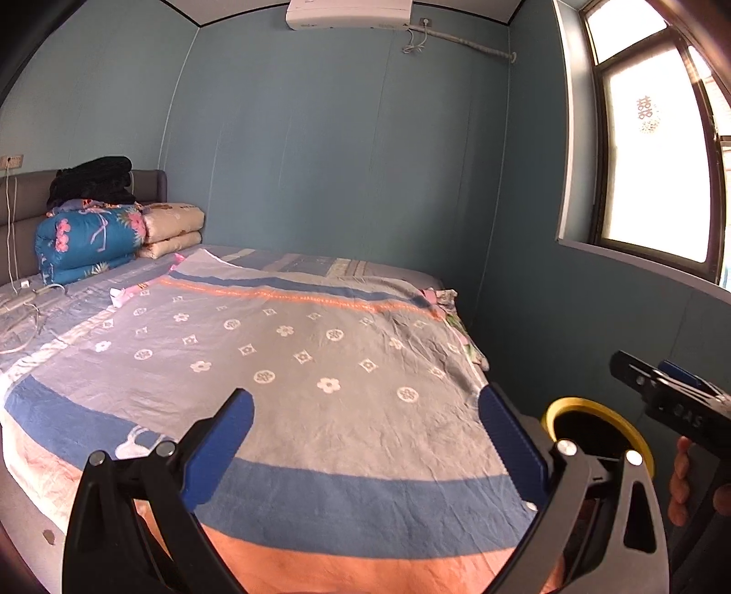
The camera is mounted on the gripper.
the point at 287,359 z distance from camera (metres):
0.61
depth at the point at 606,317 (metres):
0.60
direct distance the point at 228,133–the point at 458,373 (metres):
2.22
